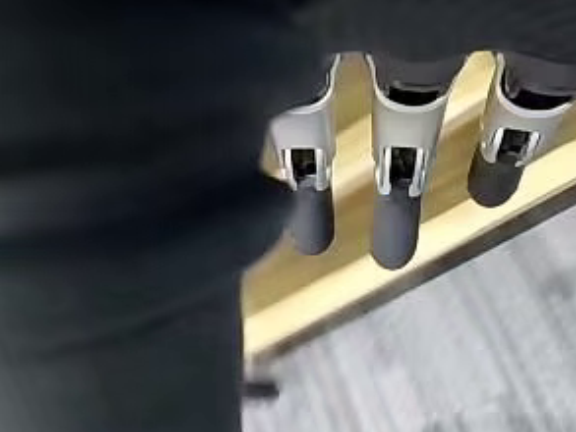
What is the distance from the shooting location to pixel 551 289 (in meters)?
0.548

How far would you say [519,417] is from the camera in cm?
52.8

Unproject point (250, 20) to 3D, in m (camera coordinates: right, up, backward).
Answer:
(-0.003, 0.017, -0.054)

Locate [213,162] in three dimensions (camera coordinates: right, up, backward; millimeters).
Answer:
(-7, 5, -56)

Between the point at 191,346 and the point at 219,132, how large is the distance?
20mm

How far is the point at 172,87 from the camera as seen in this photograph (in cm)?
5.1

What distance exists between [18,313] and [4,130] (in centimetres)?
1.4

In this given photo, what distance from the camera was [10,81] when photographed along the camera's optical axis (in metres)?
0.047

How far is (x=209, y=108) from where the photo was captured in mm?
54

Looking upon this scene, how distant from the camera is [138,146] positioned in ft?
0.168

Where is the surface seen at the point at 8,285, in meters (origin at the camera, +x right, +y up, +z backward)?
(-0.022, -0.006, -0.050)

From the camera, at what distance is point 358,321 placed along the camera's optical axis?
635mm

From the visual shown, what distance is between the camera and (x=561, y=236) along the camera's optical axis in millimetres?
559

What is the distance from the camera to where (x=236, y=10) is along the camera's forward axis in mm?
53

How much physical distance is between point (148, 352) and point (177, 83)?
0.024m

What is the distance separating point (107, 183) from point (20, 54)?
11 millimetres

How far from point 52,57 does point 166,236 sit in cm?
1.6
